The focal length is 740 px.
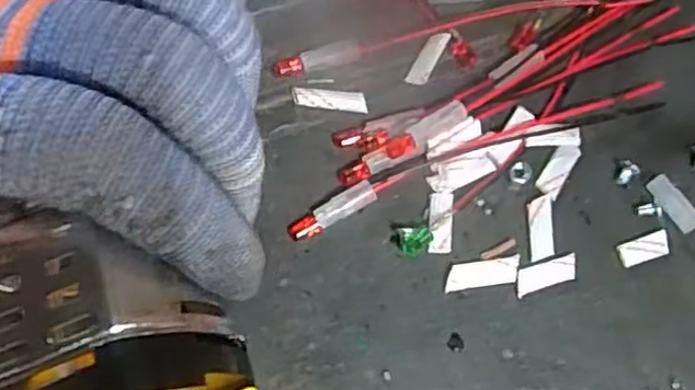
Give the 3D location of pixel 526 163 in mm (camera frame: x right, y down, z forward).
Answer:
(55, -10, 226)

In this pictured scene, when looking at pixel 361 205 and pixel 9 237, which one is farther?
pixel 361 205

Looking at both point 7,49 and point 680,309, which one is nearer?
point 7,49

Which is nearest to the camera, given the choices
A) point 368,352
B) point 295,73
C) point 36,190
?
point 36,190

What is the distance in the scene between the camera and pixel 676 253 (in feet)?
0.73

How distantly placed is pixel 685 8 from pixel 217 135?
0.17 metres

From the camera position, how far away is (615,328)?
8.33 inches

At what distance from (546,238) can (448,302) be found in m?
0.04

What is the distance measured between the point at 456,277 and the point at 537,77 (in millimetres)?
71

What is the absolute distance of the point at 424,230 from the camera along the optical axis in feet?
0.70

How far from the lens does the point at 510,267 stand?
0.21m

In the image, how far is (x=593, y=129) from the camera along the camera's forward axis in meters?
0.23

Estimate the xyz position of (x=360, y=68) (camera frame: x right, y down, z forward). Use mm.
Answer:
(4, -40, 237)

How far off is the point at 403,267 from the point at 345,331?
25 millimetres

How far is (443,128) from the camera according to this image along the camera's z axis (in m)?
0.22

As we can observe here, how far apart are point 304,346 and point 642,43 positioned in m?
0.15

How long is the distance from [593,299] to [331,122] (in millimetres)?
94

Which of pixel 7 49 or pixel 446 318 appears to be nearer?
pixel 7 49

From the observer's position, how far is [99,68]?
0.15 meters

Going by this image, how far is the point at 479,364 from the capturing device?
0.677ft

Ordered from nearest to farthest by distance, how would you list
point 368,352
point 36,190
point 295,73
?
point 36,190
point 368,352
point 295,73

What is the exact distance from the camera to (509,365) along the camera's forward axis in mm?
206

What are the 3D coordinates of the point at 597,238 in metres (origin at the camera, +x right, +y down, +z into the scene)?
(0.075, 0.013, 0.222)
